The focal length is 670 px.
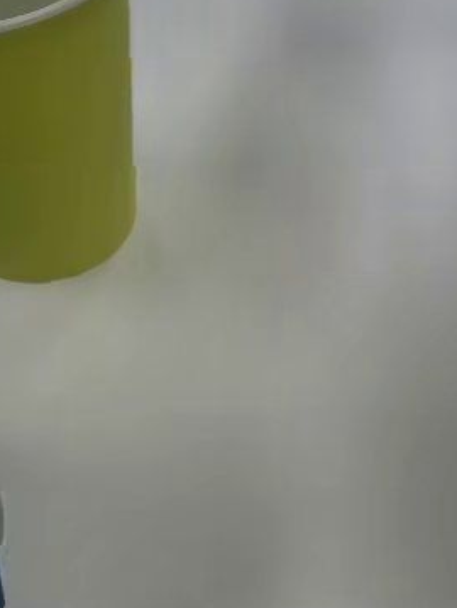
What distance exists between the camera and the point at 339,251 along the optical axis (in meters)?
0.585

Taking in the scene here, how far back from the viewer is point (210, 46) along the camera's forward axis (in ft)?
2.527

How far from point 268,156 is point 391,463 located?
332 millimetres

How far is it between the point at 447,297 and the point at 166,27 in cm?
46.0

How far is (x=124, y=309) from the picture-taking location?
21.48 inches

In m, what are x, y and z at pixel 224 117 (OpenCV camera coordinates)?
(-0.004, -0.185, 0.696)

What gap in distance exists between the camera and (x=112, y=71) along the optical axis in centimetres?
46.0

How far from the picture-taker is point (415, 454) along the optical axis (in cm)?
46.4

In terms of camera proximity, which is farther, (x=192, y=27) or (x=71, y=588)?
(x=192, y=27)

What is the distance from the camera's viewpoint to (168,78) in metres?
0.735

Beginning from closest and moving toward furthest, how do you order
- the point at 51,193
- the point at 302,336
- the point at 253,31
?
the point at 51,193 → the point at 302,336 → the point at 253,31

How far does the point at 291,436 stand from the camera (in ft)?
1.553

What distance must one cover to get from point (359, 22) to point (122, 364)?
1.725ft

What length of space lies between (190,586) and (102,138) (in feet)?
1.019

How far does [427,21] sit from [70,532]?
69.8 cm

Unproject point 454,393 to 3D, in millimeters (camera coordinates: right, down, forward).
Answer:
(172, 68, 496)

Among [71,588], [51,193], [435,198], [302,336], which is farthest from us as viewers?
[435,198]

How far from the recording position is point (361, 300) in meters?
0.551

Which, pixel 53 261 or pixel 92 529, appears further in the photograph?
pixel 53 261

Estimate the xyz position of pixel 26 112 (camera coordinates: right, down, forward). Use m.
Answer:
(-0.122, -0.114, 0.423)

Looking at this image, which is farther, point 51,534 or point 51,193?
point 51,193

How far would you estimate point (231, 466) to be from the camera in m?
0.459

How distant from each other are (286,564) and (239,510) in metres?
0.048
